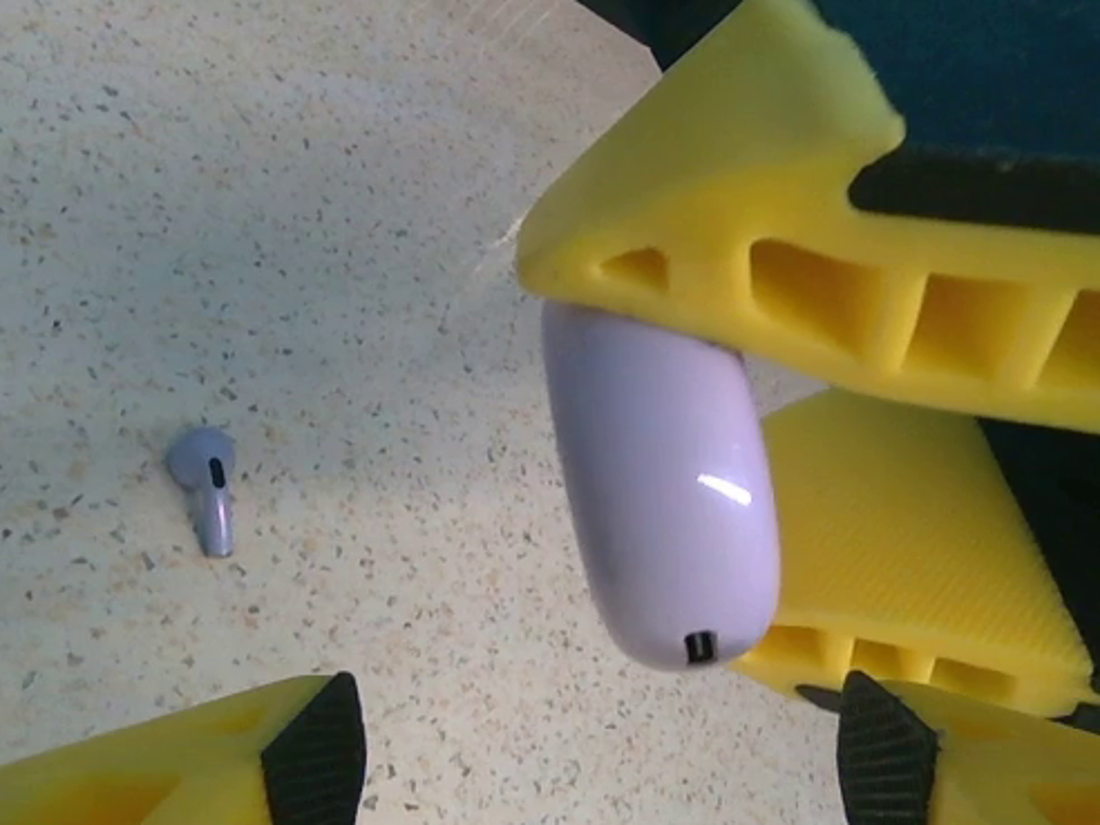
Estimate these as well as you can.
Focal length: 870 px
The true length of the lavender case, not its pixel size, is 3.5 cm.
Between the lavender case and the counter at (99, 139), the one that comes first in depth is the lavender case.
The real width of the lavender case is roughly 2.0 cm.
